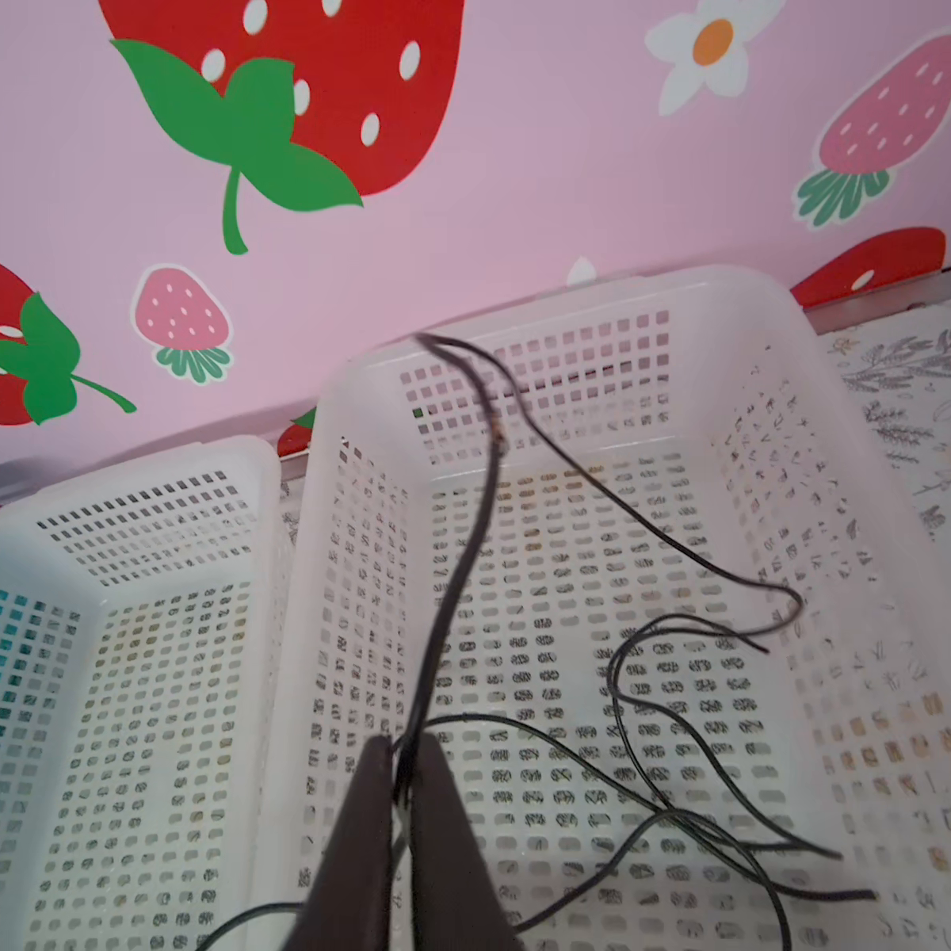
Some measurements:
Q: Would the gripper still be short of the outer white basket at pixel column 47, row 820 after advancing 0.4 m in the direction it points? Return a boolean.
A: False
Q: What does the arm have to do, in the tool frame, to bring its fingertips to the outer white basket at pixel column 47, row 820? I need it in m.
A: Left: 0.240 m, down: 0.284 m, forward: 0.164 m.
